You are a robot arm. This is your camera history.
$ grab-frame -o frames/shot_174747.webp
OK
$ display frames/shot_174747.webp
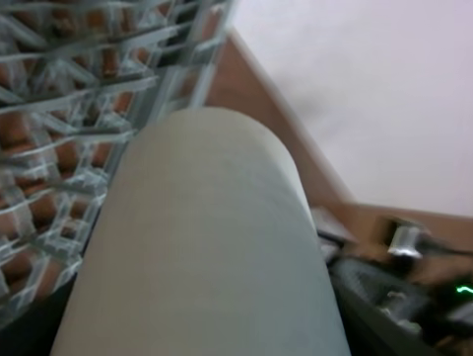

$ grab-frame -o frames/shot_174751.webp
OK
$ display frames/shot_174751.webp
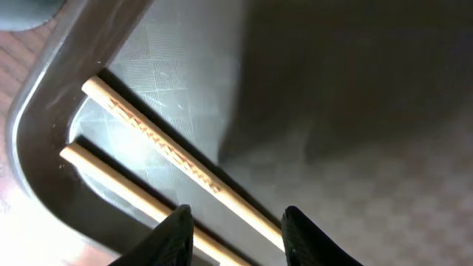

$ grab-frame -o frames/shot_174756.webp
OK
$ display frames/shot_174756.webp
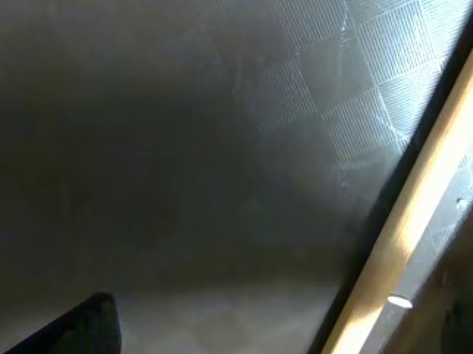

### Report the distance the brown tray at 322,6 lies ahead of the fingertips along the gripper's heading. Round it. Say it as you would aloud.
Two centimetres.

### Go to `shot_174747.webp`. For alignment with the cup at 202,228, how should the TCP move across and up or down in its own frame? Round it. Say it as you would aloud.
Right zero centimetres, up three centimetres.

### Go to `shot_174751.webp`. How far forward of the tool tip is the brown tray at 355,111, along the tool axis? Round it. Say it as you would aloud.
Three centimetres.

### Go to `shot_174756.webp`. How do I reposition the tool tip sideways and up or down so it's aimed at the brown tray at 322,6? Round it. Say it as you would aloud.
Right one centimetre, up six centimetres.

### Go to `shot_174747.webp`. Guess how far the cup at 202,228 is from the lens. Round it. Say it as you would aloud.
Seven centimetres.

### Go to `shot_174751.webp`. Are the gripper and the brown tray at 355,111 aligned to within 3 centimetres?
No.

